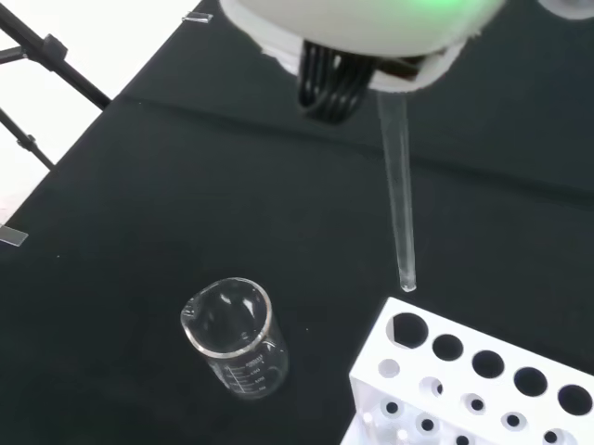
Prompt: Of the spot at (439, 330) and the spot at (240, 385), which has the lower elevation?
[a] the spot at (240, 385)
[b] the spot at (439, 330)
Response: [a]

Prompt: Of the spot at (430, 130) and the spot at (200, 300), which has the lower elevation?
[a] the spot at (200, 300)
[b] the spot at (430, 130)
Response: [b]

